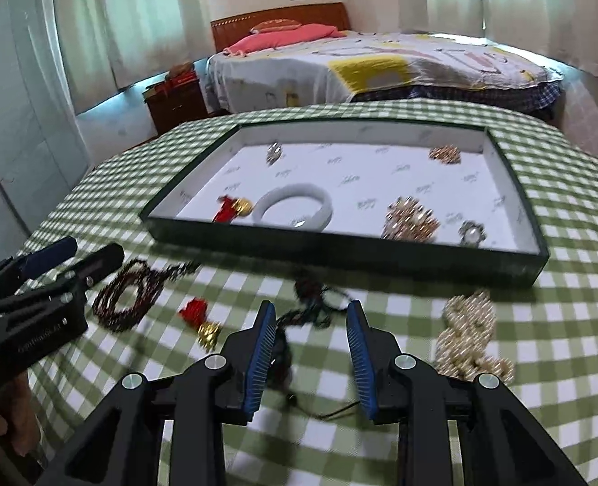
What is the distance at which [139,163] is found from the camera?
18.14 inches

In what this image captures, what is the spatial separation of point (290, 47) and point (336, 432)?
2.001 m

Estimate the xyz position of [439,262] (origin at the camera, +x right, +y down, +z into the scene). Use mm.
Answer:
(84, 12, 154)

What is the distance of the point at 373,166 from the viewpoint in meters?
0.283

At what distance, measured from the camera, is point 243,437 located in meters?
0.119

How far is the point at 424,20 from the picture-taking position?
135.8cm

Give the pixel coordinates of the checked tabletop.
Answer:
[560,310]

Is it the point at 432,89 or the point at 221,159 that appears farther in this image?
the point at 432,89

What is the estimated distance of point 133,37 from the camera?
5.032 feet

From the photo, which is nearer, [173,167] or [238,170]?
[238,170]

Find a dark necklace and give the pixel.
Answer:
(311, 302)

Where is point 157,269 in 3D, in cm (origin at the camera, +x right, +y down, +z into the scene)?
(-12.6, 2.4, 22.6)

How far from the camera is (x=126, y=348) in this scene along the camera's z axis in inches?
6.68

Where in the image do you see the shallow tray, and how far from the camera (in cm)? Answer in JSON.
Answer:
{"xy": [348, 245], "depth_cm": 16.9}

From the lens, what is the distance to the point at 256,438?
0.118m

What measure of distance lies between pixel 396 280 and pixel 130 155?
603 mm

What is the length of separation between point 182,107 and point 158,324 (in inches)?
86.37

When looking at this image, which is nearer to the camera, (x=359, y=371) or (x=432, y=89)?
(x=359, y=371)

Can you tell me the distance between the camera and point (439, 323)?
147mm

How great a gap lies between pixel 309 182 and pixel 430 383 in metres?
0.239
